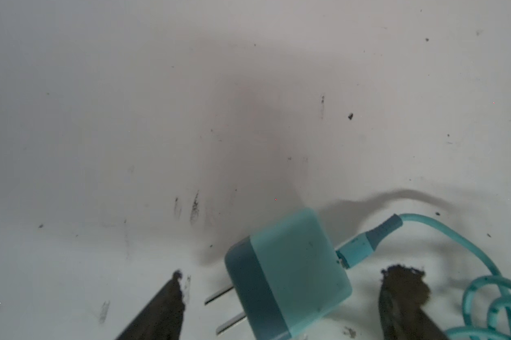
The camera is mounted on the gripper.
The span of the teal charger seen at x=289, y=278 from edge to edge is 4.6 cm.
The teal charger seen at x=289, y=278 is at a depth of 11.8 cm.
